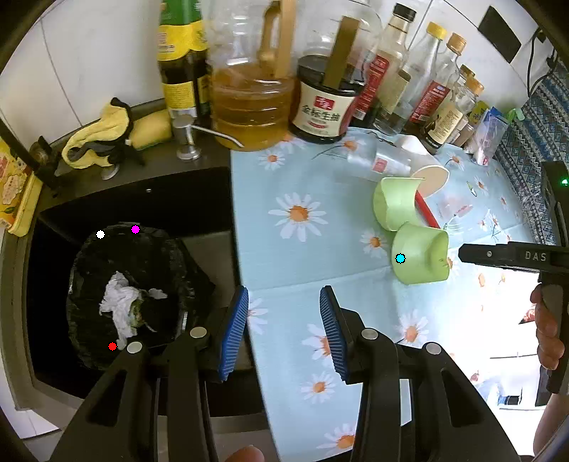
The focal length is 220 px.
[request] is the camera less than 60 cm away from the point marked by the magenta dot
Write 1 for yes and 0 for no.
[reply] 1
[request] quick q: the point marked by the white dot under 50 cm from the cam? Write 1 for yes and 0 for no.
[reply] 1
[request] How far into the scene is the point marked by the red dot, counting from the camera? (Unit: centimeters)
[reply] 25.6 cm
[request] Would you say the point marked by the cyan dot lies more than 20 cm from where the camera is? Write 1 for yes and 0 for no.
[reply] 1
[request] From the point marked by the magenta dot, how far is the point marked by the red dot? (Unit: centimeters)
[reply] 21.3 cm
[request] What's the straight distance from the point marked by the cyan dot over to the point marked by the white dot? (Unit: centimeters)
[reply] 45.0 cm
